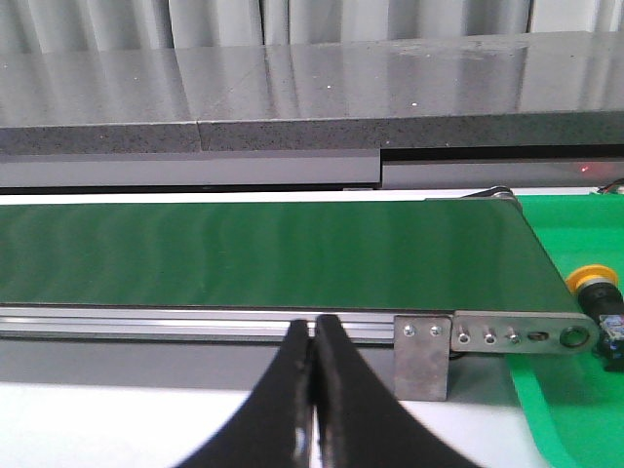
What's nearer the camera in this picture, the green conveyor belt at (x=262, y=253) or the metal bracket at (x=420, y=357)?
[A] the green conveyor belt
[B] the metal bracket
B
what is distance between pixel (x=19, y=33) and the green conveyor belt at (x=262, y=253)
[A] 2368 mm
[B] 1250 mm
B
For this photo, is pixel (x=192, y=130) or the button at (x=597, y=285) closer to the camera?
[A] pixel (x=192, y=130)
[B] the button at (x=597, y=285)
B
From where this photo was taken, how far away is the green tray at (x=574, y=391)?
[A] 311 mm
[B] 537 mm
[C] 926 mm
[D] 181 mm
A
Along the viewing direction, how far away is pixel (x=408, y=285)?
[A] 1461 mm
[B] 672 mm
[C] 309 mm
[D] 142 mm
C
